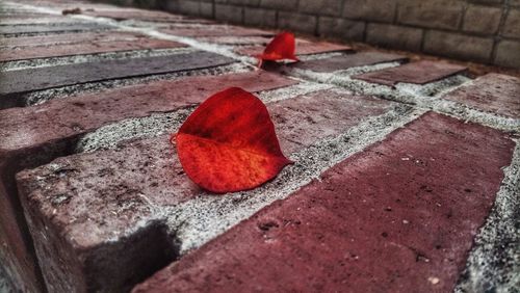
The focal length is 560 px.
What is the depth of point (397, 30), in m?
0.861
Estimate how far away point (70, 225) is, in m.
0.333
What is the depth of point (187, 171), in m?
0.363
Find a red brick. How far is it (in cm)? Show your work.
Pixel: (300, 49)
Edge pixels: (236, 51), (349, 47)
Size in pixels = sqrt((349 - 236)**2 + (51 - 47)**2) = 113 px
True size ~ 14.0 cm
Depth = focal length * true size / size in pixels = 560 * 14.0 / 113 = 69.4 cm
